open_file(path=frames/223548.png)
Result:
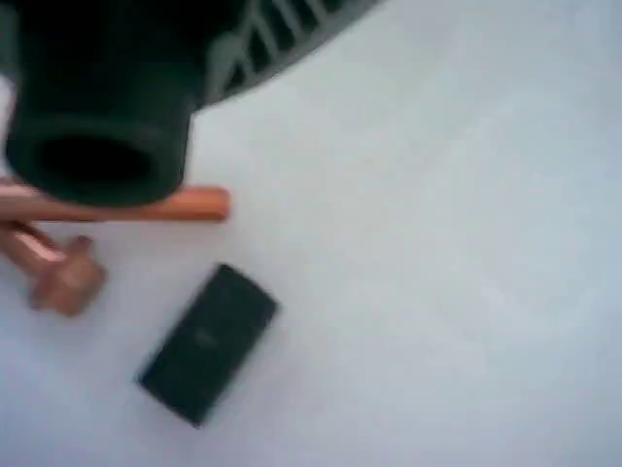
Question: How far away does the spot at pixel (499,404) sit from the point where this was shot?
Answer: Approximately 278 mm.

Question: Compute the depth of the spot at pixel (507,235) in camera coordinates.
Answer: Approximately 272 mm.

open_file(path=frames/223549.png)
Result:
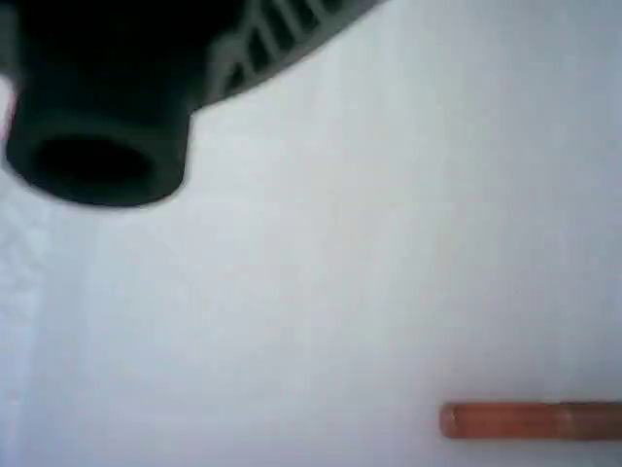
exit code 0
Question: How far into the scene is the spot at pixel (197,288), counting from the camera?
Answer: Approximately 261 mm.

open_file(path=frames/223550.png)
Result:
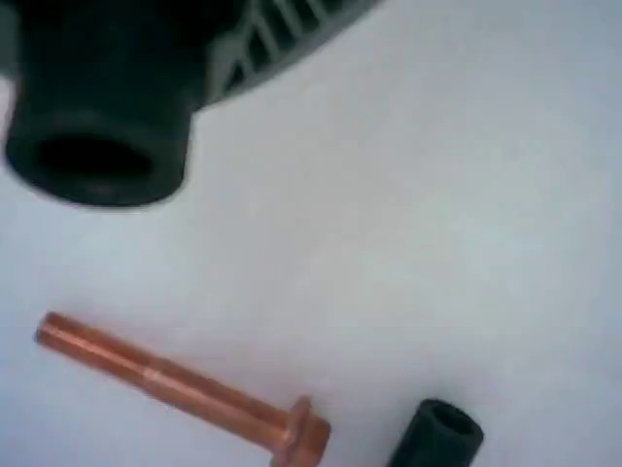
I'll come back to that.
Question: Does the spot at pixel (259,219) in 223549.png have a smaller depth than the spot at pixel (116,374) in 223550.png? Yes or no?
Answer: No.

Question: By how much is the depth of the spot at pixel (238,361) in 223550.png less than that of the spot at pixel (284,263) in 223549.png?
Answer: 39 mm.

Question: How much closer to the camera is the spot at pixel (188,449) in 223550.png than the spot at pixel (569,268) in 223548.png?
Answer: 71 mm.

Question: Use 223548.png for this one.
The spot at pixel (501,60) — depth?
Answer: Approximately 265 mm.

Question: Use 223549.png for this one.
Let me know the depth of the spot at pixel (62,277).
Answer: Approximately 260 mm.

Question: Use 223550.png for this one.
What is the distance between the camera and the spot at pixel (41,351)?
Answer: Approximately 217 mm.

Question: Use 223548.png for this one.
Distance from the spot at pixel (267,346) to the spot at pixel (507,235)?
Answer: Approximately 161 mm.

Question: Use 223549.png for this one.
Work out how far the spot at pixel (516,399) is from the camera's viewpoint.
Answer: Approximately 271 mm.

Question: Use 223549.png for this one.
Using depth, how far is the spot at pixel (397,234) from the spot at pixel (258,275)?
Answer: Approximately 85 mm.

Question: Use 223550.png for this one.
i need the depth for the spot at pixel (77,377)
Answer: Approximately 214 mm.

